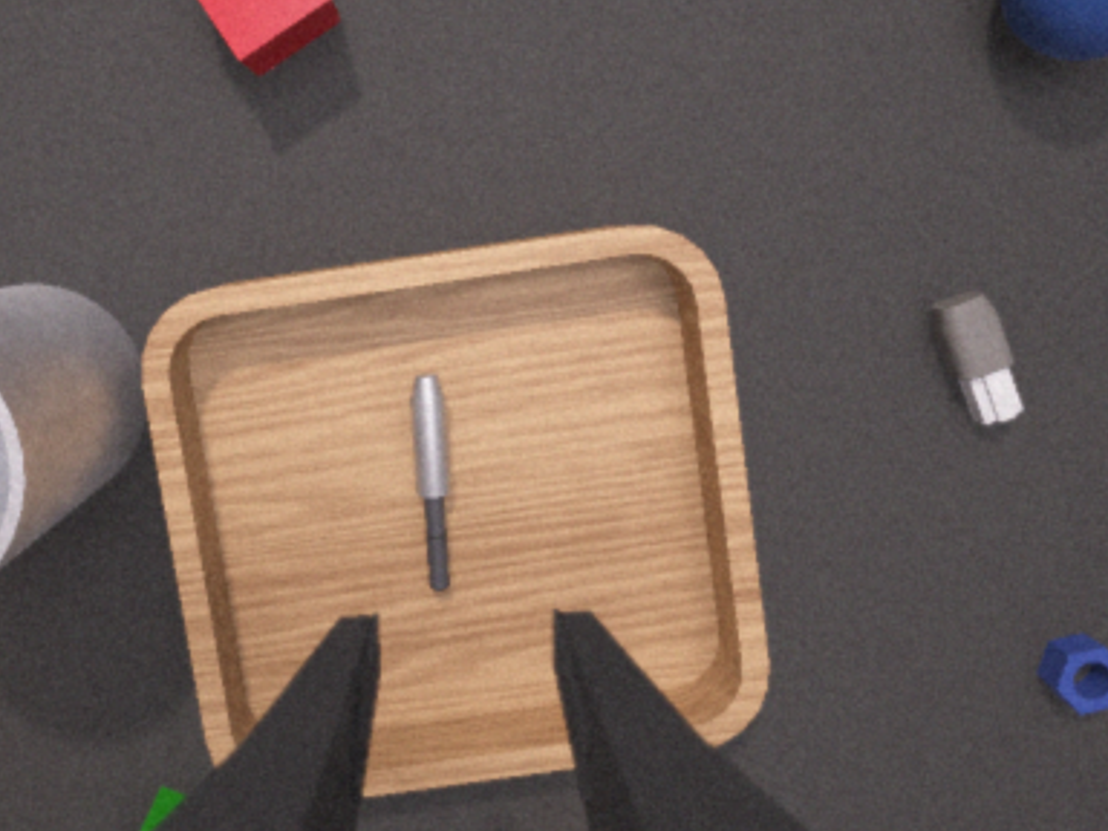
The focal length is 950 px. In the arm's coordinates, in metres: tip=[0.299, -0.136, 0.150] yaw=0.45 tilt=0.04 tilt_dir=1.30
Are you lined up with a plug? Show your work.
Plug: pixel (431, 471)
Spot straight below the gripper: (448, 437)
Error right in the picture ≈ -0.006 m
Error up in the picture ≈ -0.007 m
Picture right, in the arm's axes = (cos(yaw), sin(yaw)) = (cos(0.45), sin(0.45)) = (0.900, 0.435)
Picture up, in the arm's axes = (-sin(yaw), cos(yaw)) = (-0.435, 0.900)
Move = error right · picture right + error up · picture up = -0.006 · (0.900, 0.435) + (-0.007) · (-0.435, 0.900) = (-0.002, -0.009) m
Target = tip + move = (0.299, -0.136) + (-0.002, -0.009) = (0.297, -0.145) m
Length of the move = √((-0.002)² + (-0.009)²) = 0.009 m
Lined up (within 0.02 m)? 0.009 < 0.02, so yes
